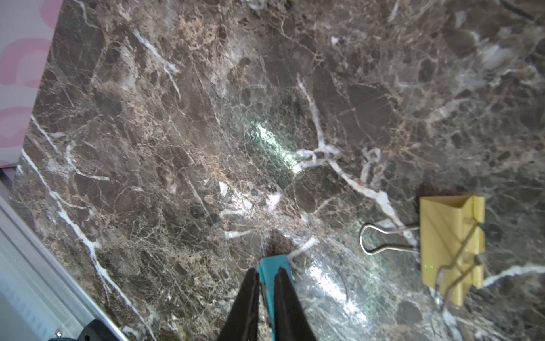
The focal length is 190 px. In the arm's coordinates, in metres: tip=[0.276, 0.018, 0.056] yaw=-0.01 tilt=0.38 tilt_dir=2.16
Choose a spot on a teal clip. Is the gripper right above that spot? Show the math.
Teal clip: pixel (274, 262)
Spot straight below the gripper: (280, 233)
Gap right in the image ≈ -0.003 m
Gap up in the image ≈ -0.020 m
Image right, in the arm's axes = (cos(yaw), sin(yaw)) = (cos(-0.01), sin(-0.01)) = (1.000, -0.010)
Image up, in the arm's axes = (-sin(yaw), cos(yaw)) = (0.010, 1.000)
Move = gap right × image right + gap up × image up = -0.003 × (1.000, -0.010) + (-0.020) × (0.010, 1.000) = (-0.003, -0.020) m
New position = tip + move = (0.276, 0.018) + (-0.003, -0.020) = (0.273, -0.002) m
Length of the move = √((-0.003)² + (-0.020)²) = 0.02022 m
Lined up (within 0.02 m)? 0.02022 ≥ 0.02, so no
